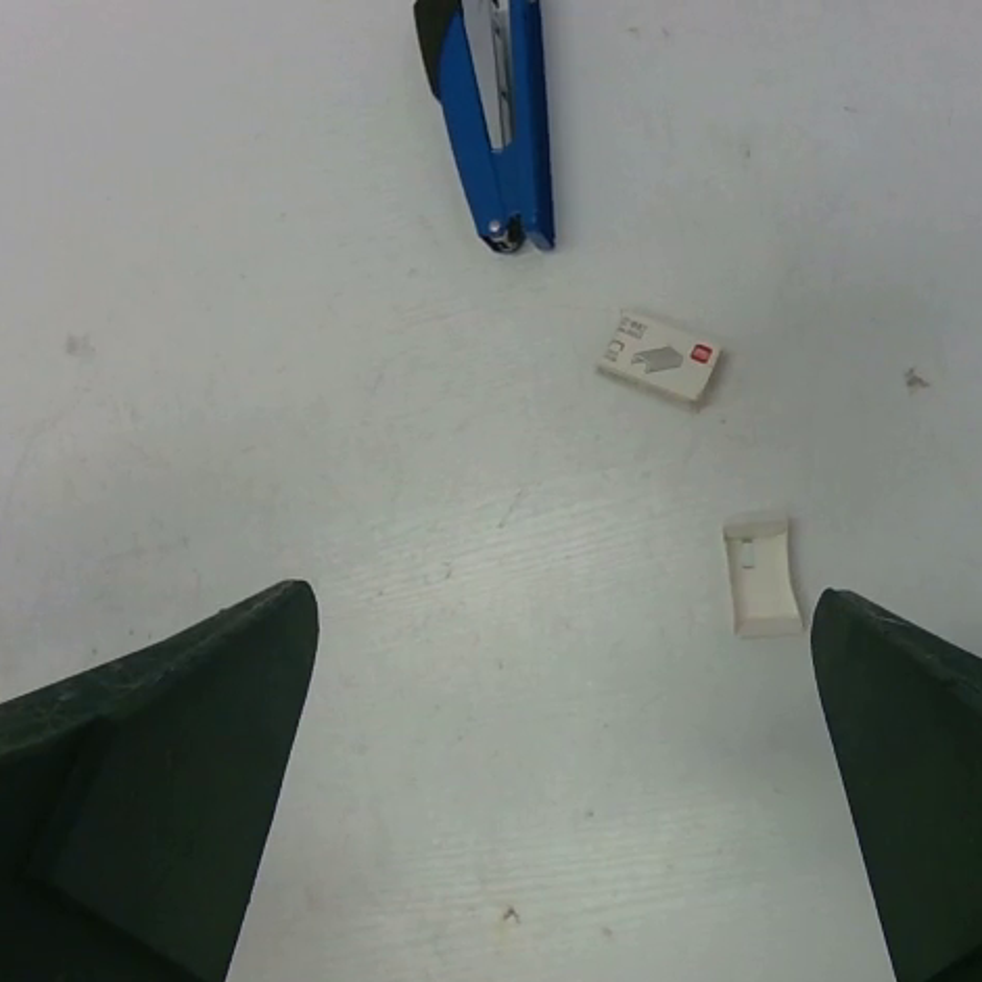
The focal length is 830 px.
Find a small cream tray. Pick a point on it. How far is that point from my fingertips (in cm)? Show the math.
Where the fingertips would meet: pixel (562, 602), depth ≈ 14.9 cm
Small cream tray: pixel (761, 577), depth ≈ 38.0 cm
Forward = object depth - fingertip depth = 38.0 - 14.9 = 23.1 cm
Right of the fingertips ≈ 8.7 cm
Down from the fingertips ≈ 1.8 cm
Straight-line distance = √(forward² + right² + down²) = √(23.1² + 8.7² + 1.8²) = 24.7 cm
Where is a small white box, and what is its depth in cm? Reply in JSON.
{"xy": [661, 358], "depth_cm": 38.5}
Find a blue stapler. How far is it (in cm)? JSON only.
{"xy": [496, 115], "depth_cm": 40.8}
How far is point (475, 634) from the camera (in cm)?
40.3
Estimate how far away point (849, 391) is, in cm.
38.4
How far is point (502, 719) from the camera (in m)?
0.396
